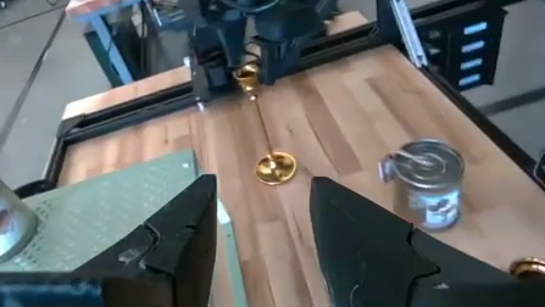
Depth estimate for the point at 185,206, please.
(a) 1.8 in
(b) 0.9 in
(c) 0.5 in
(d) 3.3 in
d
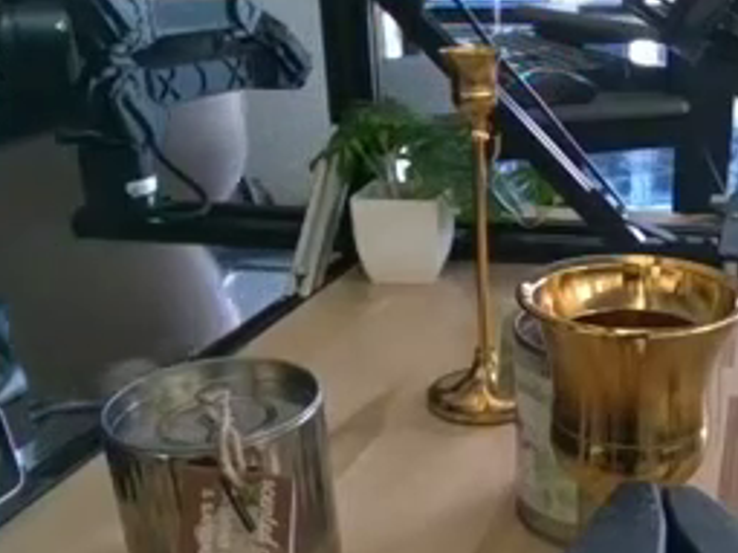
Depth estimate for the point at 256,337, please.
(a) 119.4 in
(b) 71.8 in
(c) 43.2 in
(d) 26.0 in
d
